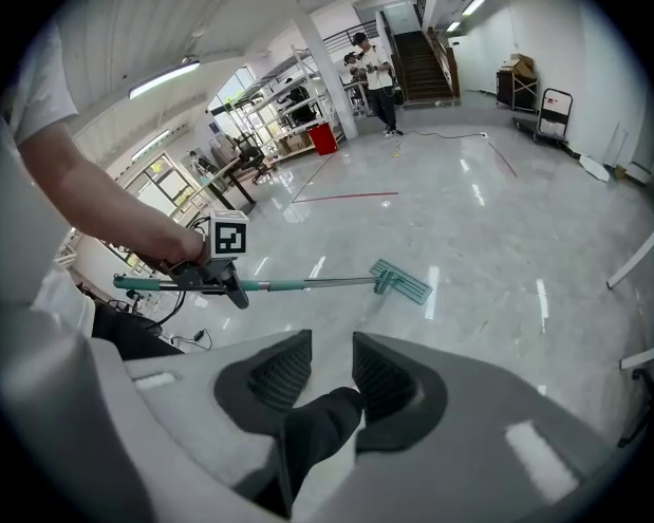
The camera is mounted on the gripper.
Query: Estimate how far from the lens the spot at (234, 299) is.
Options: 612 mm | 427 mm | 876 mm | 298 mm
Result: 298 mm
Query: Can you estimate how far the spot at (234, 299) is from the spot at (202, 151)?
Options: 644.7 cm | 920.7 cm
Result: 644.7 cm
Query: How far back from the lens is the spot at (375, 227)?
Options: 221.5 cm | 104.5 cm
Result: 104.5 cm
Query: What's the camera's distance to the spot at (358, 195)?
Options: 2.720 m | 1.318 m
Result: 1.318 m
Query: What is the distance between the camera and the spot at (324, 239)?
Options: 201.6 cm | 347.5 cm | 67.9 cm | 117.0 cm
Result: 117.0 cm
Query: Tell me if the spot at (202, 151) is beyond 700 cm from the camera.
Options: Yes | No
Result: No
